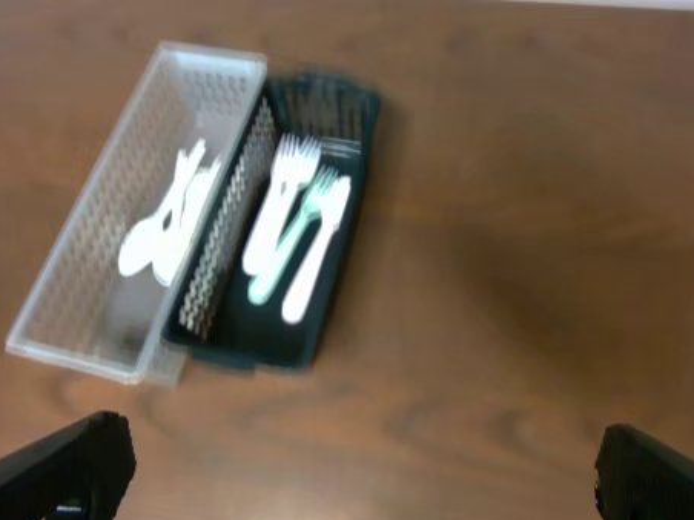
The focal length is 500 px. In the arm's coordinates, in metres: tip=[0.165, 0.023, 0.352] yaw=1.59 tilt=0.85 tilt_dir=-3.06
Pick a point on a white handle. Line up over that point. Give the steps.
White handle: pixel (301, 286)
Spot straight below the gripper: (395, 487)
Error right in the picture ≈ -0.087 m
Error up in the picture ≈ 0.185 m
Picture right, in the arm's axes = (cos(yaw), sin(yaw)) = (cos(1.59), sin(1.59)) = (-0.019, 1.000)
Picture up, in the arm's axes = (-sin(yaw), cos(yaw)) = (-1.000, -0.019)
Move = error right * picture right + error up * picture up = -0.087 * (-0.019, 1.000) + 0.185 * (-1.000, -0.019) = (-0.183, -0.091) m
Target = tip + move = (0.165, 0.023) + (-0.183, -0.091) = (-0.018, -0.068) m
Distance to move = sqrt((-0.183)^2 + (-0.091)^2) = 0.204 m
Lined up before the move (within 0.02 m)? 0.204 >= 0.02, so no
